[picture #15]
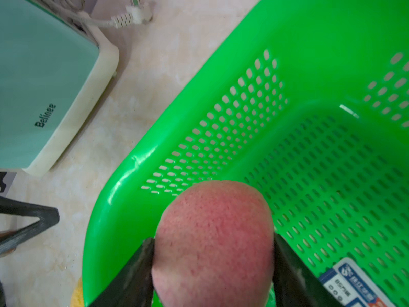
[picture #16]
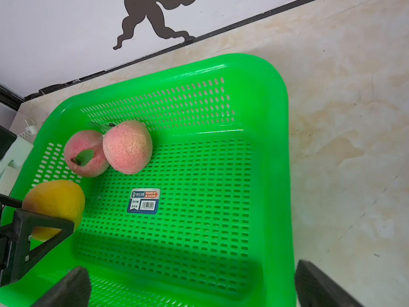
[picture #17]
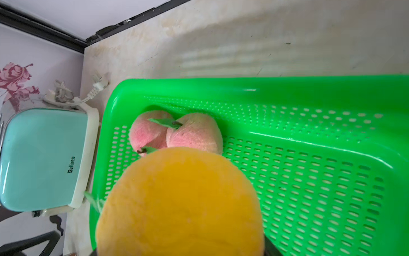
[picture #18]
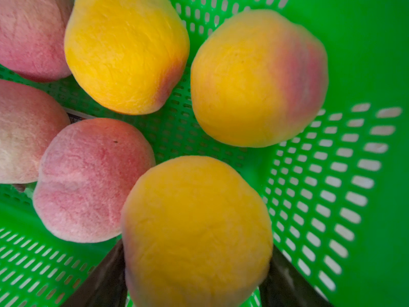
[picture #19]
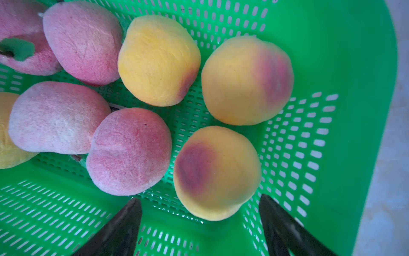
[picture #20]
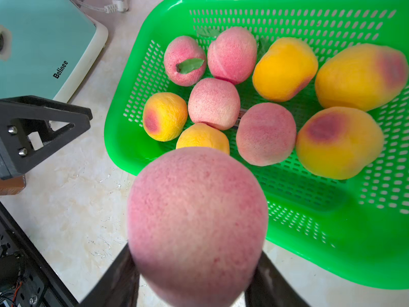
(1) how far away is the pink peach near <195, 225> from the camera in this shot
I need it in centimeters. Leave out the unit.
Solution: 7
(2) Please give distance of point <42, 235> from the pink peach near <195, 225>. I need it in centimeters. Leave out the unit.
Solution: 49
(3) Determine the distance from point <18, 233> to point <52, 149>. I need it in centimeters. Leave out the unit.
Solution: 41
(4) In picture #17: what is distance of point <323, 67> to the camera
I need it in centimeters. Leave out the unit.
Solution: 22
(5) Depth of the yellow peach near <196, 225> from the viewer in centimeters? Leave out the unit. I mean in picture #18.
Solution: 7
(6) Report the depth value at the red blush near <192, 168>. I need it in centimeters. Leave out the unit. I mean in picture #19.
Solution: 11
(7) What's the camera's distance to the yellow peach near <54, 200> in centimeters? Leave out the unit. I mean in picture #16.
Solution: 28
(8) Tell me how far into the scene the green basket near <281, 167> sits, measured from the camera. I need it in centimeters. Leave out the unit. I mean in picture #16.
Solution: 17
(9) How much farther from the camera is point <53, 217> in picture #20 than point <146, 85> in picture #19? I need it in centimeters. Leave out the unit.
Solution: 24
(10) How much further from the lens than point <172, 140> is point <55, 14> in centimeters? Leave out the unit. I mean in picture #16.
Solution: 10
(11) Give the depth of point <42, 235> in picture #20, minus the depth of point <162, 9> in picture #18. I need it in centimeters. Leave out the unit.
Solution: 27
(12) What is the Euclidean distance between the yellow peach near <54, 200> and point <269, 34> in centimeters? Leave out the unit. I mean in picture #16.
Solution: 40
